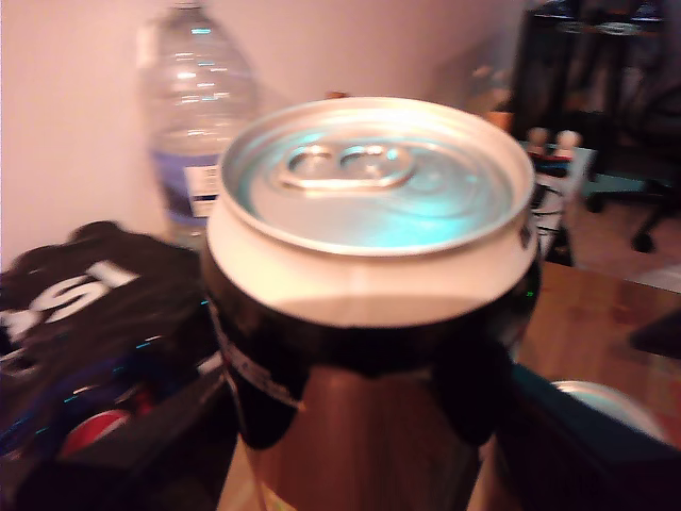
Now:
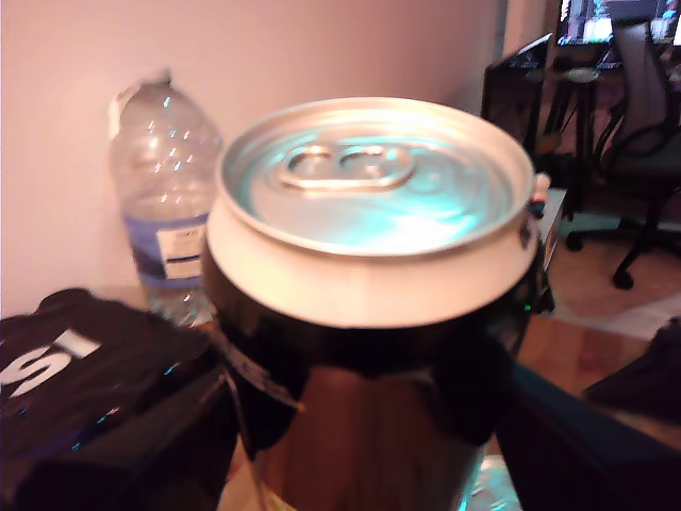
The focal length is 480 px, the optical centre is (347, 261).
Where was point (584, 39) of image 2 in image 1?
out of view
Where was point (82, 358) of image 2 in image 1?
[118, 287]
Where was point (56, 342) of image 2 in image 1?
[90, 271]
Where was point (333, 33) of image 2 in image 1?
out of view
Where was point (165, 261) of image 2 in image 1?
[192, 198]
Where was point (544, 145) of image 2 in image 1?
[571, 102]
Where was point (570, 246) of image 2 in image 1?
[592, 208]
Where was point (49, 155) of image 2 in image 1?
[77, 83]
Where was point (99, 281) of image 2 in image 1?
[130, 213]
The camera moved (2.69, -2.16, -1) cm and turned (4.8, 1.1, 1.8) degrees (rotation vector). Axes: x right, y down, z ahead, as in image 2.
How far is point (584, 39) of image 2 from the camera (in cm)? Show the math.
Same point in image 1: out of view, so can't triangulate
Depth by eye ≈ 251.5 cm
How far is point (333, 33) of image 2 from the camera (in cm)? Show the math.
Same point in image 1: out of view, so can't triangulate
Depth by eye ≈ 102.3 cm
